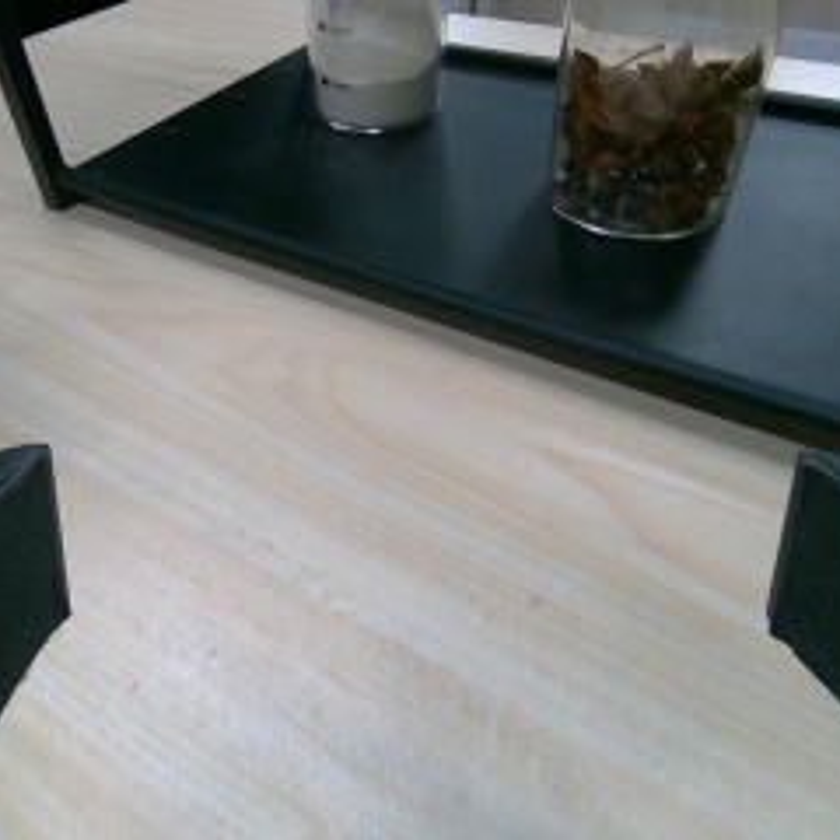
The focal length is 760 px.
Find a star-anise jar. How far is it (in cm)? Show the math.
Position in the image: (666, 61)
Endpoints: (556, 104), (755, 124)
Span in pixels = √((755 − 556)² + (124 − 104)²) = 200 px
Physical span ≈ 6.2 cm
Depth = focal length × physical span ÷ span in pixels = 760 × 6.2 ÷ 200 = 23.6 cm
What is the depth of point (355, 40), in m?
0.304
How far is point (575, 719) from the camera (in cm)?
15.0
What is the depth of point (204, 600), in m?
0.174
